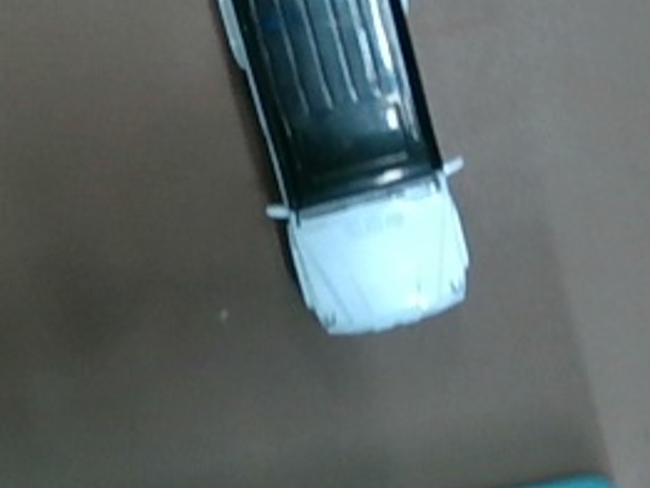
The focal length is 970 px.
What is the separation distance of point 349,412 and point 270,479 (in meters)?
0.036

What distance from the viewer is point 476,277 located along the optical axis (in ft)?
1.052

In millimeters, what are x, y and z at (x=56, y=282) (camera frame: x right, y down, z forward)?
(-88, 13, 312)

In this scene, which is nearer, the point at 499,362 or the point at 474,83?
the point at 474,83

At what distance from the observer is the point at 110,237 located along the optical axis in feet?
1.017

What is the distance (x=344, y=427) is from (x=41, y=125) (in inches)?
5.57

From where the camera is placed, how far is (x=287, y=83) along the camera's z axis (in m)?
0.263

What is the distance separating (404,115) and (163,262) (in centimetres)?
9.6

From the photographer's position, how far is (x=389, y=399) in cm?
32.9

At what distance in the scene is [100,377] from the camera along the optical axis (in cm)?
32.1

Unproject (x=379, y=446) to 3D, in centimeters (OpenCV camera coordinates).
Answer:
(1.8, 6.8, 33.3)

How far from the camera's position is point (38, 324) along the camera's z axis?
12.41 inches

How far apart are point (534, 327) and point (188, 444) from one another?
0.122 metres

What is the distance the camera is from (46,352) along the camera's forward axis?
1.042 feet

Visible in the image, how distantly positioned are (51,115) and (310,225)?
0.092 meters

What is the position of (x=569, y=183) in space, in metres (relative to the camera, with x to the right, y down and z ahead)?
(0.078, -0.020, 0.315)

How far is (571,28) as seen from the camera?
0.303 meters

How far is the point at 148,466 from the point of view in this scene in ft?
1.081

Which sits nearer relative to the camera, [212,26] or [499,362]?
[212,26]

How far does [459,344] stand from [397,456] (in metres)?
0.044
